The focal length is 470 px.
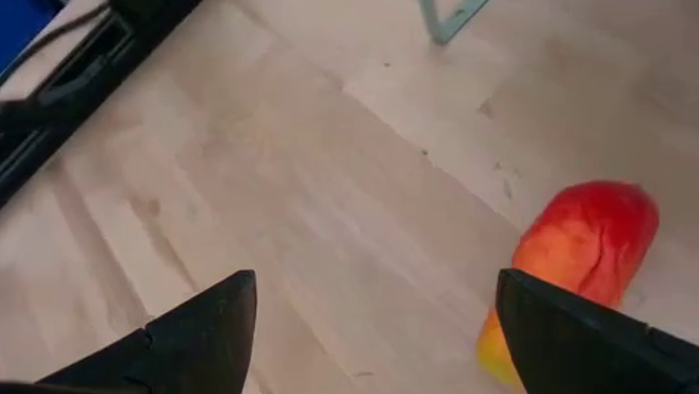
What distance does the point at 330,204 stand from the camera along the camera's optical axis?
342mm

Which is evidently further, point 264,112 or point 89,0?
point 89,0

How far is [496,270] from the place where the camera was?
0.288 metres

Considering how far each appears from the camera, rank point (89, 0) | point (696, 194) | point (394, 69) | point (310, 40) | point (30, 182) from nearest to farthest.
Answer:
point (696, 194)
point (394, 69)
point (310, 40)
point (30, 182)
point (89, 0)

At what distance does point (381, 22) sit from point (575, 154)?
7.36 inches

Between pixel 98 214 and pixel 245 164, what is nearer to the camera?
pixel 245 164

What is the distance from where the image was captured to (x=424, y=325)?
11.42 inches

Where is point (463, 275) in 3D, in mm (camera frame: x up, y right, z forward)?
(-50, 71, 293)

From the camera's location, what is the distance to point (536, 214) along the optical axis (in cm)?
29.2

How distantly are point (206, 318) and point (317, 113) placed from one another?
31.1cm

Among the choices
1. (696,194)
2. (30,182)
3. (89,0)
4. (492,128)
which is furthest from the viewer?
(89,0)

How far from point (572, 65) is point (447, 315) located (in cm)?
18.8

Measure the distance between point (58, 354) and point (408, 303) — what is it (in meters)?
0.304

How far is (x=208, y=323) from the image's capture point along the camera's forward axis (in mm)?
75

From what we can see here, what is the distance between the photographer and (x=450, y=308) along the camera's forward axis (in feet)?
0.947

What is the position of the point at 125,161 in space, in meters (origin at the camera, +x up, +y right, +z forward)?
(0.034, -0.213, 0.431)

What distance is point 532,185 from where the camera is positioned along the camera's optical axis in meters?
0.299

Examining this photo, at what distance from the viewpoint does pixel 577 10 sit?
332 mm

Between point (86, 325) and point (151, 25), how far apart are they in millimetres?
294

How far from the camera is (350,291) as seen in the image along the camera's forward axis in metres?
0.314

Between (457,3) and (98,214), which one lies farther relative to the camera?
(98,214)

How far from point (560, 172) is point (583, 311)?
236mm

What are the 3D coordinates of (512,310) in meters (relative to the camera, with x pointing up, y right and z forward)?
(-0.024, 0.034, 0.099)
